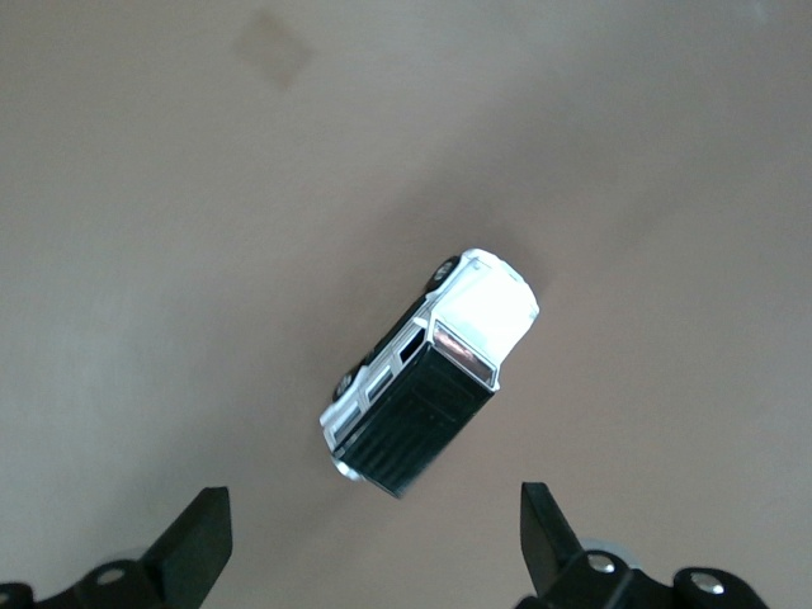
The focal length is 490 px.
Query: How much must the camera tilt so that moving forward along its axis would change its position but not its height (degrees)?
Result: 73
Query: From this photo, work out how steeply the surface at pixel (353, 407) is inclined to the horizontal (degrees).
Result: 83
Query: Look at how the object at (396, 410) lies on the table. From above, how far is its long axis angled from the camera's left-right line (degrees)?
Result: 49
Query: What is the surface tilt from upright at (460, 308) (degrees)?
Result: 79
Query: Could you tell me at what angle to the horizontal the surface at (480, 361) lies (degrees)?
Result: 58
